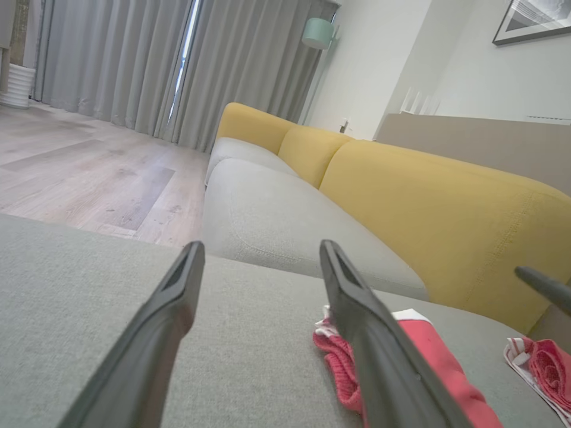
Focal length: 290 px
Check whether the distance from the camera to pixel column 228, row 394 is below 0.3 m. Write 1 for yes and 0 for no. 1
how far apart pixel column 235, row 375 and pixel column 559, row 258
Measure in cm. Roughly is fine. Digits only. 89
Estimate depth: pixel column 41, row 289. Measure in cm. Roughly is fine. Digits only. 24
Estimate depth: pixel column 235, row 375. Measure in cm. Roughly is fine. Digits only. 23
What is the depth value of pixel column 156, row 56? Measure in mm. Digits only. 3129
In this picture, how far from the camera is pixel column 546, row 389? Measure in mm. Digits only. 368
